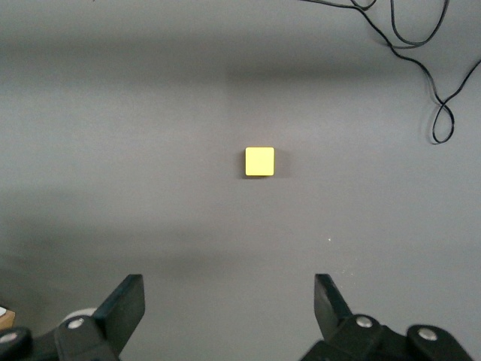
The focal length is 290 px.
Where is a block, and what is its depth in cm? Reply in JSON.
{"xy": [259, 161], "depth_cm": 52.0}
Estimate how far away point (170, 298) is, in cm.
61.3
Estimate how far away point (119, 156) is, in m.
0.58
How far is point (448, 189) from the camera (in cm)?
55.7
